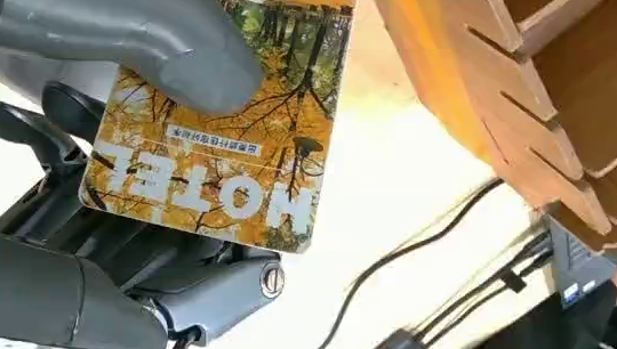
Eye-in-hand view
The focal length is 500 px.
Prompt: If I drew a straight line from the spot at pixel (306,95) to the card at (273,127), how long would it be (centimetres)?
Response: About 1.2cm

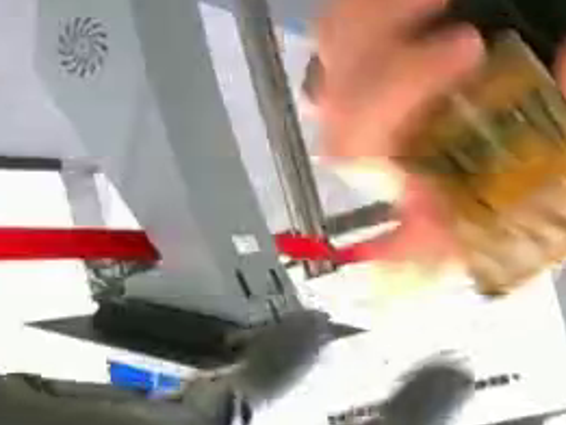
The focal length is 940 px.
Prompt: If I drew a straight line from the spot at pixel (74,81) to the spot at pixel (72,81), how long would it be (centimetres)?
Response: About 0.5cm

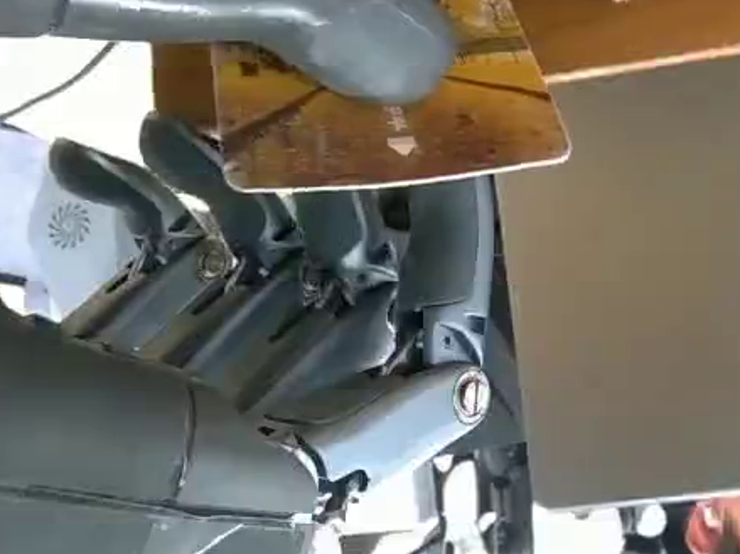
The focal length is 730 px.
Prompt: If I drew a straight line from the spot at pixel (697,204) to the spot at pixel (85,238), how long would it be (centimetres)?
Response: About 133.8cm

